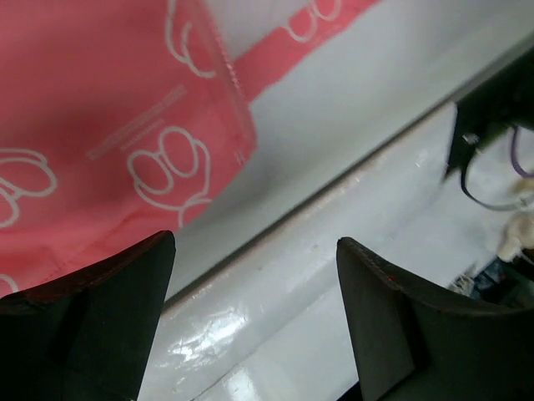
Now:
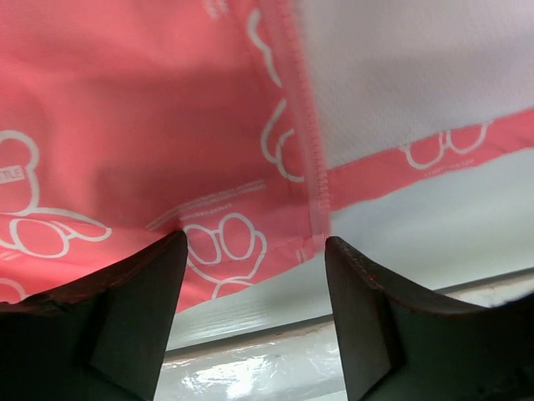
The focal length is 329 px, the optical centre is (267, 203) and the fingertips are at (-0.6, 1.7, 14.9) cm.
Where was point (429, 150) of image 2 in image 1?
[304, 22]
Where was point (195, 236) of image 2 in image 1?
[141, 164]
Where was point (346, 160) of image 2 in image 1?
[244, 47]
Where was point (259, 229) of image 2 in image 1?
[196, 137]
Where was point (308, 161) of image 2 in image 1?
[213, 54]
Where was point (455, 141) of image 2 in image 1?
[321, 9]
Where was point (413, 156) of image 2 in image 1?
[294, 31]
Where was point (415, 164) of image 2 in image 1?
[298, 38]
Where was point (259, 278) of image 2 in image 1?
[215, 191]
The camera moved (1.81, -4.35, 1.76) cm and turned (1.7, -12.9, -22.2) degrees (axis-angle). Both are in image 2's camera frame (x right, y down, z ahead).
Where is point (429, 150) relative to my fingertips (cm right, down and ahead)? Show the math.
Match in image 1: (304, 22)
Lens distortion: small
With the camera's turn undone = (304, 22) rotated by (-1.7, 12.9, 22.2) degrees = (449, 65)
Parallax in y = 65 - 150 = -85 px
Pixels from centre = 65 - 203 = -138 px
Depth = (focal length * move down - pixels from centre * move ahead) / parallax = (329 * (-4.35) - (-138) * 1.76) / (-85) = (-1431.15 - (-242.88)) / (-85) = -1188.27 / (-85) = 14.0 cm
Right of the camera = (x - centre x) * depth / focal length = (429 - 267) * 14.0 / 329 = 6.9 cm
Down from the camera = (y - centre y) * depth / focal length = (150 - 203) * 14.0 / 329 = -2.3 cm
From the fingertips = (right, down, depth) - fingertips = (6.9, -2.3, 14.0) - (-0.6, 1.7, 14.9) = (7.5, -4.0, -0.9) cm
Would closing now pinch that exact spot? no
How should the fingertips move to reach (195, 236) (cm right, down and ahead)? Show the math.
Match in image 1: (141, 164)
Lens distortion: small
With the camera's turn undone = (141, 164) rotated by (-1.7, 12.9, 22.2) degrees = (240, 147)
Parallax in y = 147 - 236 = -89 px
Pixels from centre = 147 - 203 = -56 px
Depth = (focal length * move down - pixels from centre * move ahead) / parallax = (329 * (-4.35) - (-56) * 1.76) / (-89) = (-1431.15 - (-98.56)) / (-89) = -1332.59 / (-89) = 15.0 cm
Right of the camera = (x - centre x) * depth / focal length = (195 - 267) * 15.0 / 329 = -3.3 cm
Down from the camera = (y - centre y) * depth / focal length = (236 - 203) * 15.0 / 329 = 1.5 cm
From the fingertips = (right, down, depth) - fingertips = (-3.3, 1.5, 15.0) - (-0.6, 1.7, 14.9) = (-2.7, -0.2, 0.1) cm
Would closing now pinch that exact spot? maybe
